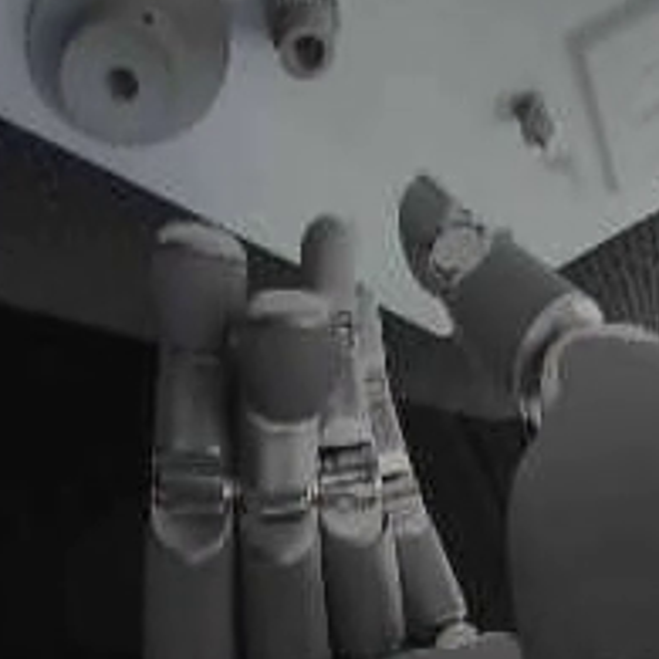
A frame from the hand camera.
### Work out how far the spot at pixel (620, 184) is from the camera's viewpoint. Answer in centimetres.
That's 21.7 cm.

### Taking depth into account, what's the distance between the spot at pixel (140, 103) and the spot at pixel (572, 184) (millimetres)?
~212 mm

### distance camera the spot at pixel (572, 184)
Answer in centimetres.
Close to 22.2 cm.

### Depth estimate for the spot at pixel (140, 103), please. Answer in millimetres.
It's 134 mm away.

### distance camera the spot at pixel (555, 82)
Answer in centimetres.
Its depth is about 16.4 cm.

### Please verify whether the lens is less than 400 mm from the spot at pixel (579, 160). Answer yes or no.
Yes.

